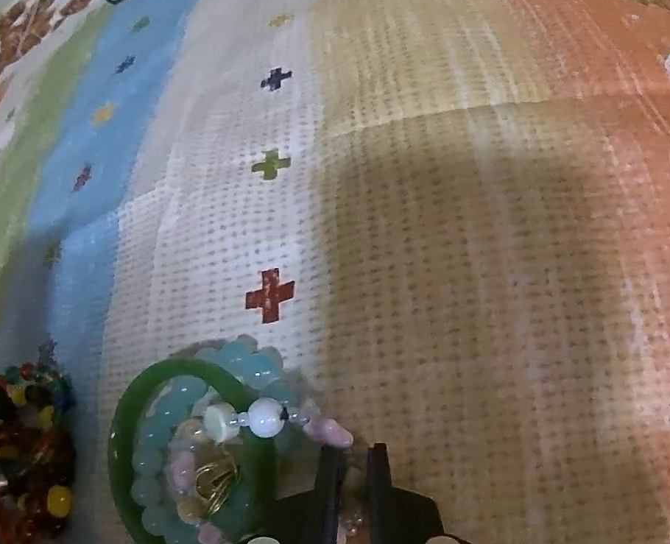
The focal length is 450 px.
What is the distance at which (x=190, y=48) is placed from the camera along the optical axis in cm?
26.4

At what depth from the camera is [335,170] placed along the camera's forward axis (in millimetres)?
166

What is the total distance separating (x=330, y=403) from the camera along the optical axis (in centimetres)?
12.9

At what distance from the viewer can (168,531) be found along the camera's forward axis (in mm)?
128

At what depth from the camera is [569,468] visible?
98 mm

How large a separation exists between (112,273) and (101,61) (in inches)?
9.96

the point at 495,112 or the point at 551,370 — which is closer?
the point at 551,370

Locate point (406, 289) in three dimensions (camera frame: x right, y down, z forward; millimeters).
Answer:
(21, 5, 135)

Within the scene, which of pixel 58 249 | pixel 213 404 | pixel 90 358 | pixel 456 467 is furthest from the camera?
pixel 58 249

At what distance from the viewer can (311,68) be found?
201 mm

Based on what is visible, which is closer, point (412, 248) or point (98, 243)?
point (412, 248)

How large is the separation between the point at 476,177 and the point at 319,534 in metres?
0.117

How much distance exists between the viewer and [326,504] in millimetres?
87

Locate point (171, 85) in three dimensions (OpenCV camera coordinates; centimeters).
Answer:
(-9.9, -11.7, 24.9)

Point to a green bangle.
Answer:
[140, 404]

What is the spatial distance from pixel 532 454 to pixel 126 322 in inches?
6.29

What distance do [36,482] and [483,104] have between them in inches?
9.68

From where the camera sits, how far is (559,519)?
0.092 meters
